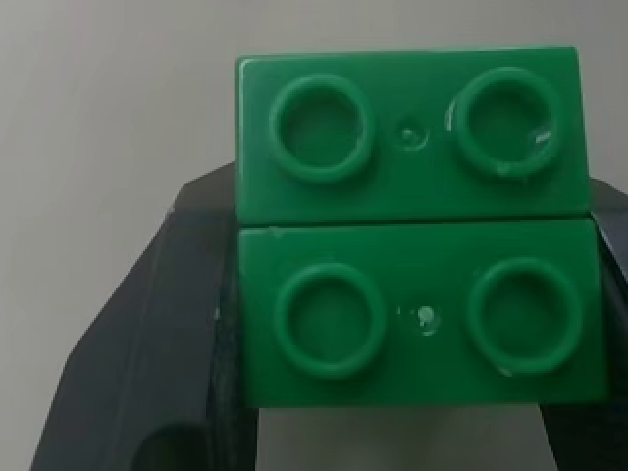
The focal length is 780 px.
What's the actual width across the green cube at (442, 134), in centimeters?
Approx. 1.7 centimeters
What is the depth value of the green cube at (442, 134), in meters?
Approx. 0.076 meters
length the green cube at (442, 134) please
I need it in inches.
Approx. 1.3 inches
